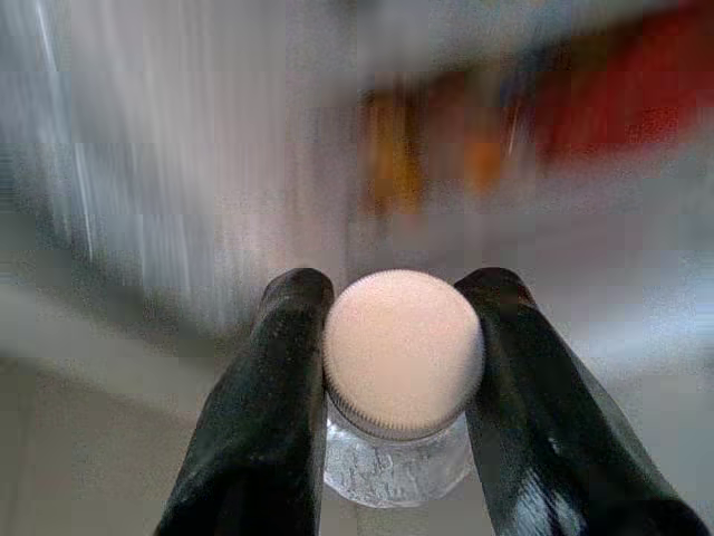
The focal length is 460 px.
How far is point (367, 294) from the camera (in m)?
0.082
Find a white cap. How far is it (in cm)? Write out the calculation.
Location: (403, 332)
Edges: (403, 270), (403, 439)
Apparent span = 439 - 270 = 169 px
Real span ≈ 2.9 cm
Distance = focal length · real span / apparent span = 460 · 2.9 / 169 = 7.9 cm
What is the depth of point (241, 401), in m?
0.061
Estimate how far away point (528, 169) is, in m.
0.466
